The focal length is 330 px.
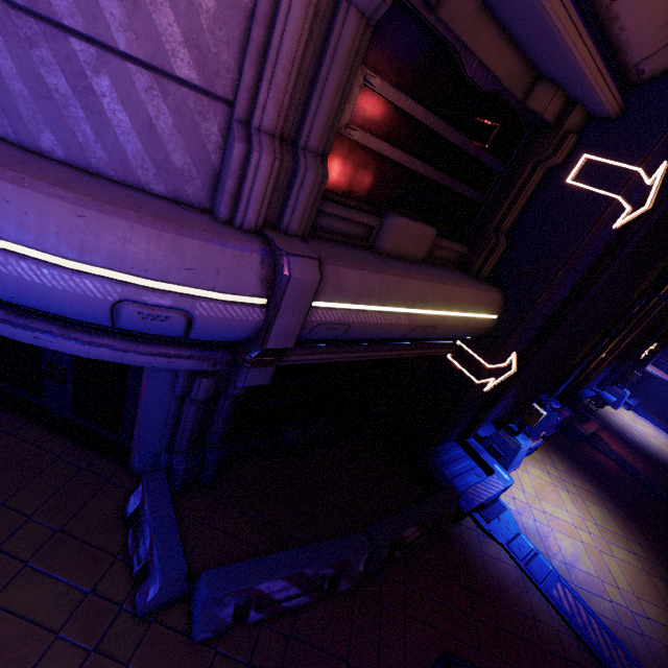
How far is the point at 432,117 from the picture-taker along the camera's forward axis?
4441mm

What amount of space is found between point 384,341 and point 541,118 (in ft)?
14.1

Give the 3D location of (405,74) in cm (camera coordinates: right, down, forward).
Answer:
(85, -309, 398)

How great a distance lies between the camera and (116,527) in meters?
4.93

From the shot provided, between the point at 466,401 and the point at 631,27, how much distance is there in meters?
6.17

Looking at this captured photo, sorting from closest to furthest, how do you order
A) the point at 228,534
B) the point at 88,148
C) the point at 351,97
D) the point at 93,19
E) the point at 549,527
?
the point at 93,19 → the point at 88,148 → the point at 351,97 → the point at 228,534 → the point at 549,527

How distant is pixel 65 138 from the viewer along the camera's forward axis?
2973 millimetres

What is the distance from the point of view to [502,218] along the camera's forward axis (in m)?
6.16

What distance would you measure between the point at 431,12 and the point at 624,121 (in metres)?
3.72

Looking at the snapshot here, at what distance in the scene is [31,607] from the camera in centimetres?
395

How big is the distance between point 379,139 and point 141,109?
8.73 feet

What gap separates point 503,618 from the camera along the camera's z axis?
6.02m

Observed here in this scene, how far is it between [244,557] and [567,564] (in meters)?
7.37

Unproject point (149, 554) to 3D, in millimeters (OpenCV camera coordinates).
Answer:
(-2376, 2848, 4309)

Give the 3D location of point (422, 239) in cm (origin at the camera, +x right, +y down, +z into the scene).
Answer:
(140, -150, 531)

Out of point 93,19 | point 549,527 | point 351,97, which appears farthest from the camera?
point 549,527

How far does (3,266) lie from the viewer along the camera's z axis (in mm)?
2549

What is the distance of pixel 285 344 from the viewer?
12.1 feet

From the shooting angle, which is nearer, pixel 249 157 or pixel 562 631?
pixel 249 157

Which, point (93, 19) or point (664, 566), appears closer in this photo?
point (93, 19)

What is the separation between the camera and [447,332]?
5852 mm

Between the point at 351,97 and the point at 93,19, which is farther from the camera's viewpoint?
the point at 351,97

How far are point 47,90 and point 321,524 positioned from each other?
22.5 feet
